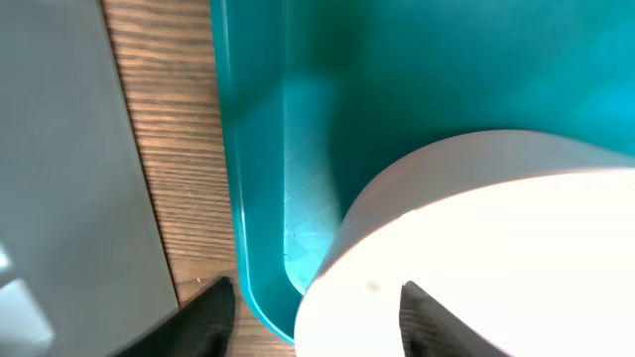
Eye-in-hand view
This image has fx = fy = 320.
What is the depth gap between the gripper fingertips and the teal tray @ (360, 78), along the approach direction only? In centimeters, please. 3.3 cm forward.
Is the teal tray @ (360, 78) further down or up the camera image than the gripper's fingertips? In the camera image, the teal tray @ (360, 78) appears further up.
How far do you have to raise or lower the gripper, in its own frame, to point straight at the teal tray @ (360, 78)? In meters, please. Move the gripper 0.056 m up.
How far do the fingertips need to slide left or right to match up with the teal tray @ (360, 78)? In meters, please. From here, 0.014 m to the right.
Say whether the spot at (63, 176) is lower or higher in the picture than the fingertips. In the picture, the spot at (63, 176) appears higher than the fingertips.
